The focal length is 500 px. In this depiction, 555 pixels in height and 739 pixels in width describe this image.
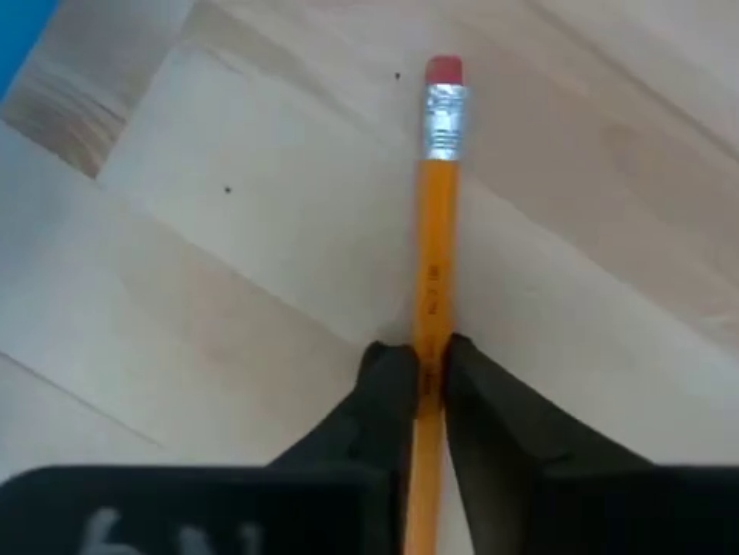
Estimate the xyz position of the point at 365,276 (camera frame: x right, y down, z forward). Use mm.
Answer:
(-1, 0, 104)

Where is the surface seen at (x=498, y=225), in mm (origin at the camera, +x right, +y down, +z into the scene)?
(27, -11, 102)

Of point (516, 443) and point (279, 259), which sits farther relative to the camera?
point (279, 259)

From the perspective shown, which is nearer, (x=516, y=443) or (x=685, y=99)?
(x=516, y=443)

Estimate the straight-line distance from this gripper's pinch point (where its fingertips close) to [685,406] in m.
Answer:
0.059

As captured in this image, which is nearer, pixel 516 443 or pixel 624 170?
pixel 516 443

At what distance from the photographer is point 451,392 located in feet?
0.312

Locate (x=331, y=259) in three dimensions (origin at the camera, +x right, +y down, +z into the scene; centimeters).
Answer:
(-0.8, -0.4, 10.3)

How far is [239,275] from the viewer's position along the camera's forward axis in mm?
104

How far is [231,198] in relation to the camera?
0.101m

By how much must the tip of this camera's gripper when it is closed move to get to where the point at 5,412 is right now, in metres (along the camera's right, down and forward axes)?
(-0.093, 0.010, 0.000)

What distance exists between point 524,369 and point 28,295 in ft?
0.347

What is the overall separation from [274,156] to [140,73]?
30 millimetres

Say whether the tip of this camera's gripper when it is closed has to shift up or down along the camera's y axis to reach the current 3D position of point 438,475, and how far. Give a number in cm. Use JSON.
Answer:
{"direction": "down", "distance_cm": 2.3}

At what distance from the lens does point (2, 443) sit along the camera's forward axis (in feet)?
0.362

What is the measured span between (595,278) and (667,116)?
3.5 cm

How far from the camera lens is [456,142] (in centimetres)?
9.6

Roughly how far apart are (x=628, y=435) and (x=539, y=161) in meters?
0.066

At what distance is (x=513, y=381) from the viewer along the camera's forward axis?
0.274ft

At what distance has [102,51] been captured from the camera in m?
0.096

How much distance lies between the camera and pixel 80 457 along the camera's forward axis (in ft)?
0.365

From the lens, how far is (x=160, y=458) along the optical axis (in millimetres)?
111

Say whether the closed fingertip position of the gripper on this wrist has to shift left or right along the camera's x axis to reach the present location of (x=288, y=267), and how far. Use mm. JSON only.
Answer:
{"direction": "left", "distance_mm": 30}

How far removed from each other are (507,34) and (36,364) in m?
0.118

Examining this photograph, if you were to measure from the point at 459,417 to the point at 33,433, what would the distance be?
0.093 metres
